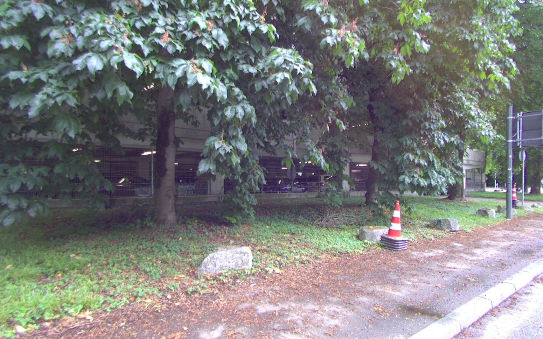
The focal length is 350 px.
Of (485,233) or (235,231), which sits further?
(485,233)

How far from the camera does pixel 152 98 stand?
14.4ft

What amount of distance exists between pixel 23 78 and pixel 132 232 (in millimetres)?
3542

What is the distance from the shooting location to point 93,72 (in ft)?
11.0

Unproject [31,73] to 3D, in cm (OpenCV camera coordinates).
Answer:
(-233, -90, 334)

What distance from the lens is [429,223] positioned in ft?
33.5

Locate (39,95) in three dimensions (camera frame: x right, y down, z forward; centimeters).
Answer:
(-205, -63, 304)

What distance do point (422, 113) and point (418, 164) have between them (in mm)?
1183

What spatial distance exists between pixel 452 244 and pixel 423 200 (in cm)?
1044

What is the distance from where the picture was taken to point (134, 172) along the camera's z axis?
1111 cm

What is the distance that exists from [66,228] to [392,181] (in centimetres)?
796

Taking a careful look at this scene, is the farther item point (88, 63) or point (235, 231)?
point (235, 231)

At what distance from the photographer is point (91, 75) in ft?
10.9

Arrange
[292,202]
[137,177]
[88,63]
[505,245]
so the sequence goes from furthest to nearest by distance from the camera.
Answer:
[292,202]
[137,177]
[505,245]
[88,63]

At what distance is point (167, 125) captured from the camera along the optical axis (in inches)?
276

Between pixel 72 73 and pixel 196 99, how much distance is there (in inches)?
44.2

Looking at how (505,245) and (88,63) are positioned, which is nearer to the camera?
(88,63)

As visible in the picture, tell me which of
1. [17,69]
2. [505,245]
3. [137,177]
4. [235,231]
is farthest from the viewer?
[137,177]

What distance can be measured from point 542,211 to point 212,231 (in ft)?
53.2

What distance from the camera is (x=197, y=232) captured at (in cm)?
660

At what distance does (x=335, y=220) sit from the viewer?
31.0 feet

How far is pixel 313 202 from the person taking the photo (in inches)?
517

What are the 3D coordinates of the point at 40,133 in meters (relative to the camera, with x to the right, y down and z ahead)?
(-6.36, -0.96, 9.41)
